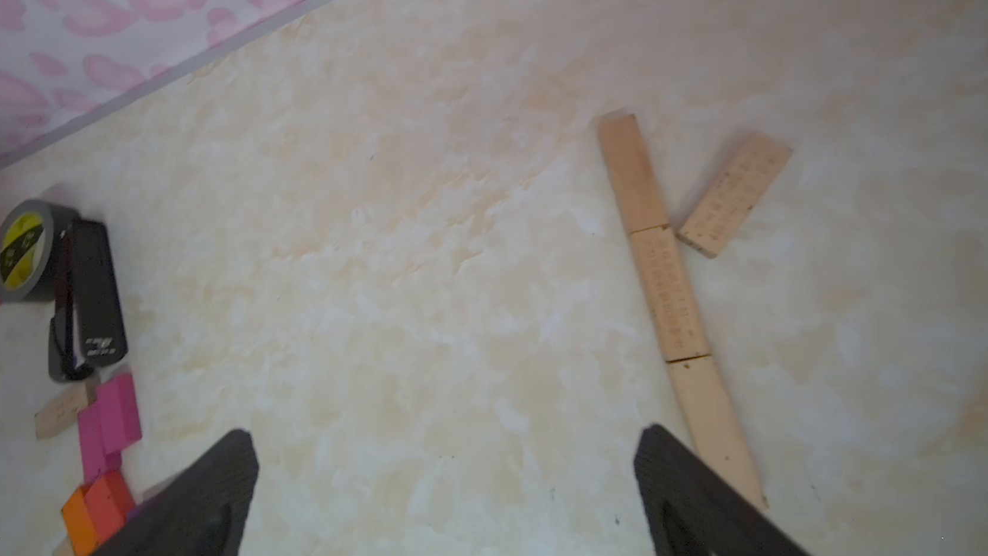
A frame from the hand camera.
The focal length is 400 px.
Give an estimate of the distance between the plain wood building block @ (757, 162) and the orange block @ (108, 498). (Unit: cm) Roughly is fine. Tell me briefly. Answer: Somewhere around 56 centimetres.
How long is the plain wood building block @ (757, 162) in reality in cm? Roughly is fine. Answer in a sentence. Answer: It measures roughly 8 centimetres.
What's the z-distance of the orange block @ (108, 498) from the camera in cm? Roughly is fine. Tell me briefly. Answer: Close to 35 centimetres.
